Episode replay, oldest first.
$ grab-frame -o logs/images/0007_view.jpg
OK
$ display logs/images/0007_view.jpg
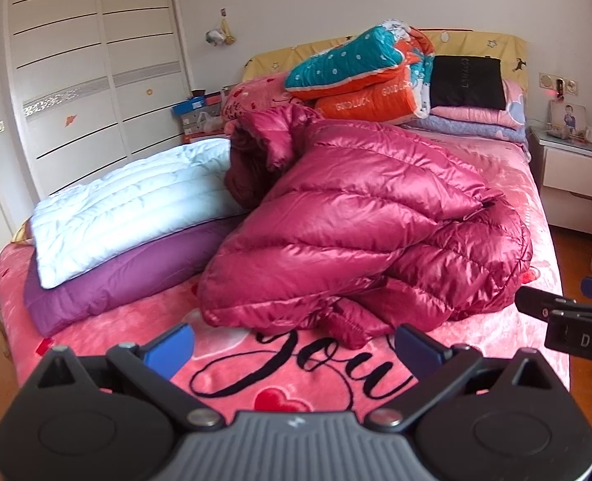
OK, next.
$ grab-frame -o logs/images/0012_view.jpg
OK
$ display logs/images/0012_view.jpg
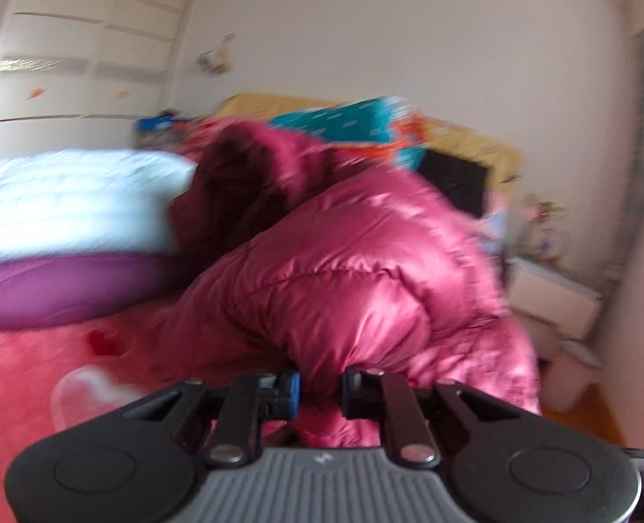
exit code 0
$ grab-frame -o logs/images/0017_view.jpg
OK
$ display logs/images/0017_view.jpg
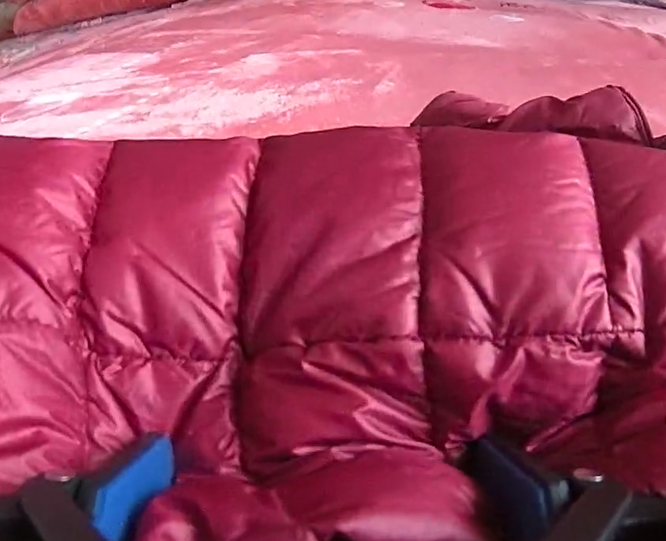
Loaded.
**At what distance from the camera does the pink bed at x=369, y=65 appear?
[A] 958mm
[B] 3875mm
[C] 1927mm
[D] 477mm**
D

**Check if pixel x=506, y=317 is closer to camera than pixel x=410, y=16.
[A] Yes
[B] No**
A

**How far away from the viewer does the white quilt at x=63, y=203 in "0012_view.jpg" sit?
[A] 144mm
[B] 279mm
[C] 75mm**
B

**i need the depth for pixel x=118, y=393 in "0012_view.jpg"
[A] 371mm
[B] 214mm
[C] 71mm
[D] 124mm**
B

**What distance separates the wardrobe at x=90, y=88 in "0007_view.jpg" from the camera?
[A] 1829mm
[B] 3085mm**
A

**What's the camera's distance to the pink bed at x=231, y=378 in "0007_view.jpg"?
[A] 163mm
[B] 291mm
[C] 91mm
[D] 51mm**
B

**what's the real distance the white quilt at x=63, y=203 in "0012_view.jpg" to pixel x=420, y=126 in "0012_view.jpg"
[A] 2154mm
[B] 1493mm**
B

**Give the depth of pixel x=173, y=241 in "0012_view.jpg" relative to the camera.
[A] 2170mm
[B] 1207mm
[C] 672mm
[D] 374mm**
D

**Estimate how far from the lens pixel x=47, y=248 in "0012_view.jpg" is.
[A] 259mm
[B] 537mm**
A

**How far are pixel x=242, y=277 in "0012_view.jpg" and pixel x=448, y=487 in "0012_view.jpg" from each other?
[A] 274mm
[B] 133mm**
B

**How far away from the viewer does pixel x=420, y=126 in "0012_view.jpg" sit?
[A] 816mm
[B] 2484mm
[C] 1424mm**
C

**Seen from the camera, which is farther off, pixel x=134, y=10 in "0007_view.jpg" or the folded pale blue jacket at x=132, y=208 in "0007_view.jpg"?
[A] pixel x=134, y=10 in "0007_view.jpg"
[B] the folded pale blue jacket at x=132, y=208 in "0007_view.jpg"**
A

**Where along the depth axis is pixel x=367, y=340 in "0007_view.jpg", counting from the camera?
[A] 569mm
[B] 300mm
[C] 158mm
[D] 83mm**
B

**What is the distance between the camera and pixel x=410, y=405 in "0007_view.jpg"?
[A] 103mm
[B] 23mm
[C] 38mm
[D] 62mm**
D

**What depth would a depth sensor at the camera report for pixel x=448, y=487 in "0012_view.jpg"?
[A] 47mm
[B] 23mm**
A

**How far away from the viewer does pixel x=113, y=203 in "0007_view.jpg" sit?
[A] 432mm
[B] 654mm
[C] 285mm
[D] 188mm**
A

